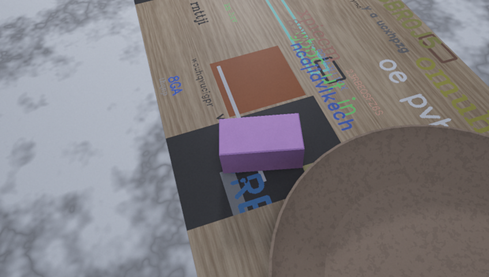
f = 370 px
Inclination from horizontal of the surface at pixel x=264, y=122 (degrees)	0 degrees
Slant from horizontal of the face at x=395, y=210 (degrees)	0 degrees
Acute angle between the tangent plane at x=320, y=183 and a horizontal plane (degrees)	38 degrees
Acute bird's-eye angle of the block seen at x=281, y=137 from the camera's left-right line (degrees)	2 degrees
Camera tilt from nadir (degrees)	36 degrees
